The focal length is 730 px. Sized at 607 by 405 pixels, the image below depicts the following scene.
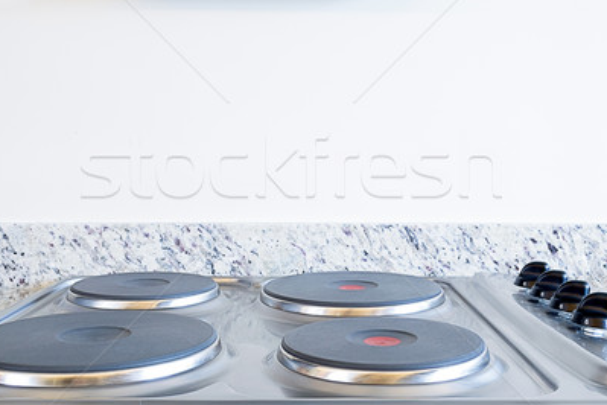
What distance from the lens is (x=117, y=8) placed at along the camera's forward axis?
4.02 ft

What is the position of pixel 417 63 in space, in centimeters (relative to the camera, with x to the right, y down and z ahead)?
(20, -24, 125)

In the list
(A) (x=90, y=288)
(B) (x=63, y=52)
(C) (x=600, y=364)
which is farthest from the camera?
(B) (x=63, y=52)

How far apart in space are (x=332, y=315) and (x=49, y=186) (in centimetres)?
61

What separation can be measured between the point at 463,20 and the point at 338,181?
35 cm

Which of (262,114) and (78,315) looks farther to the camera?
(262,114)

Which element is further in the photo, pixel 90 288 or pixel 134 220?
pixel 134 220

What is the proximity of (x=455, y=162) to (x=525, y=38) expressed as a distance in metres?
0.24

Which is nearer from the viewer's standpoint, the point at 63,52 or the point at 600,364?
the point at 600,364

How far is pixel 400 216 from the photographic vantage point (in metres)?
1.26

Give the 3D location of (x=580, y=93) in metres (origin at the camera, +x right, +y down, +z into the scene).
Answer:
(0.48, -0.19, 1.26)

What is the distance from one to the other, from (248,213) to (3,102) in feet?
1.51

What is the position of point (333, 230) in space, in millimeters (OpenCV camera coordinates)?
(52, 48, 1246)

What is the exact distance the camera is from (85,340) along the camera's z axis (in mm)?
761

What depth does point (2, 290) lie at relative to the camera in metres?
1.21

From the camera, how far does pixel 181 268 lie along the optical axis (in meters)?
1.25

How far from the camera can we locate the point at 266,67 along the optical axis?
1.25 metres

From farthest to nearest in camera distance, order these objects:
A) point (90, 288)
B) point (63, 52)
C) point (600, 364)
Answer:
point (63, 52) → point (90, 288) → point (600, 364)

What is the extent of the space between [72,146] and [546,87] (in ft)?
2.70

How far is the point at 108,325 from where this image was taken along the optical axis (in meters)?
0.81

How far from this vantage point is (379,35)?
124 centimetres

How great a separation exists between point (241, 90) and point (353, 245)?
33cm

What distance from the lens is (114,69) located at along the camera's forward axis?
4.06ft
